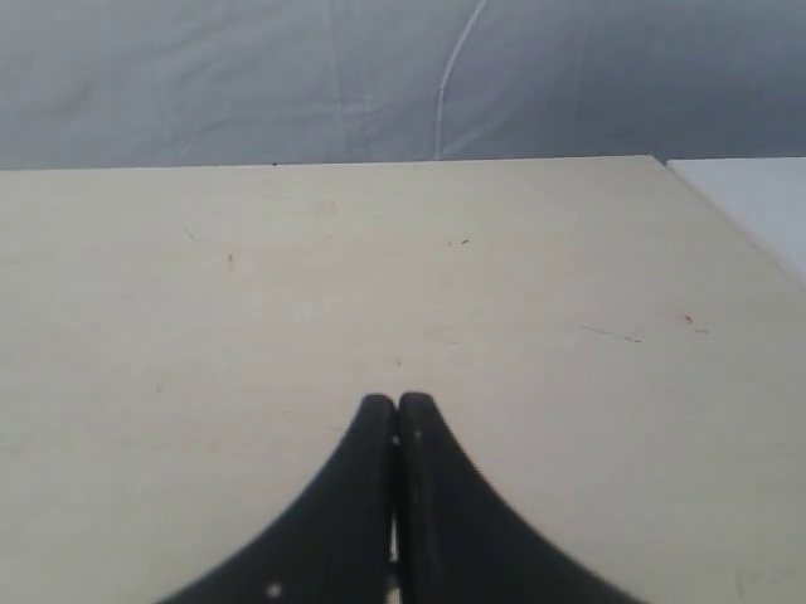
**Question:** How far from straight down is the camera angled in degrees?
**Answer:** 54

